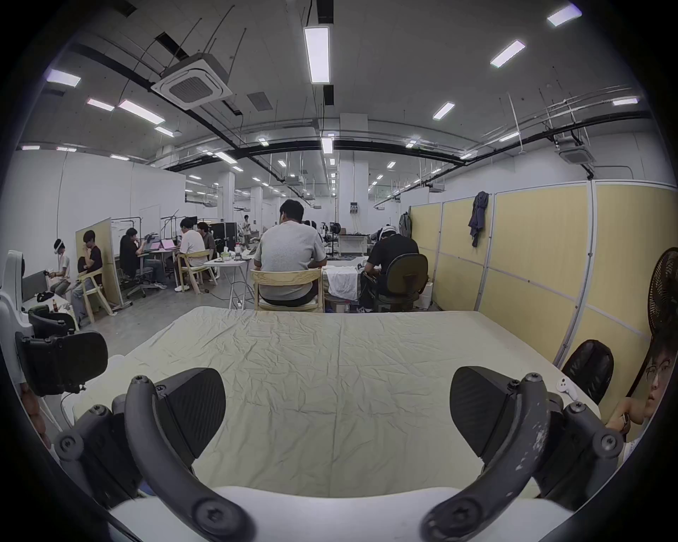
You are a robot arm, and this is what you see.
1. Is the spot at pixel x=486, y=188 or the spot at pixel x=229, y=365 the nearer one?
spot at pixel x=229, y=365
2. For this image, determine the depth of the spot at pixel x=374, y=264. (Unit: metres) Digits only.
1.86
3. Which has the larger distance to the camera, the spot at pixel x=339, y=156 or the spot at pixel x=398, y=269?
spot at pixel x=339, y=156
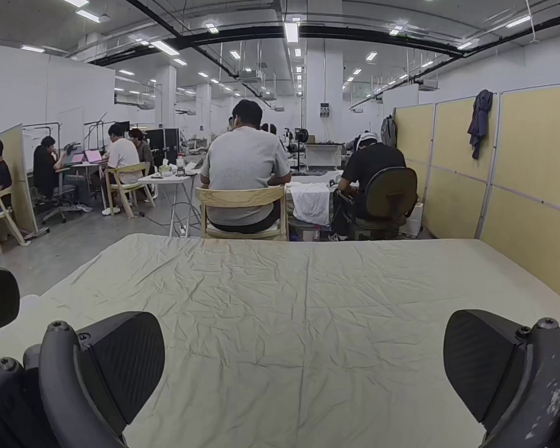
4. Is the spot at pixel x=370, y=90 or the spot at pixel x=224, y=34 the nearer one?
spot at pixel x=224, y=34
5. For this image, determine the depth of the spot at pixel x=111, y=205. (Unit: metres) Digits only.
3.05
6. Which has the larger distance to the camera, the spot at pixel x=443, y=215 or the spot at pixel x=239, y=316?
spot at pixel x=443, y=215
